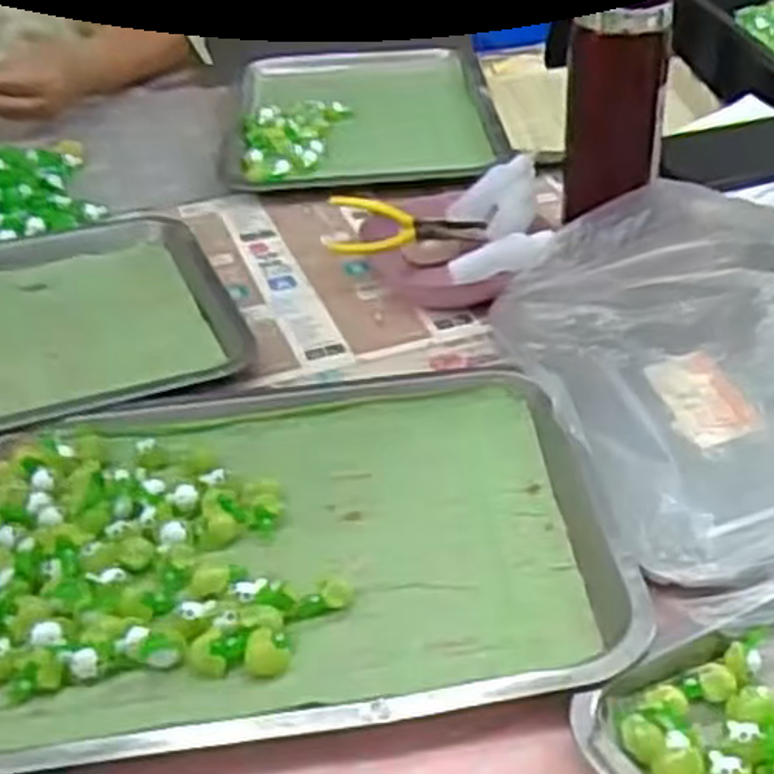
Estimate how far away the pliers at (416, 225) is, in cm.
81.2
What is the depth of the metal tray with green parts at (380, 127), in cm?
106.4
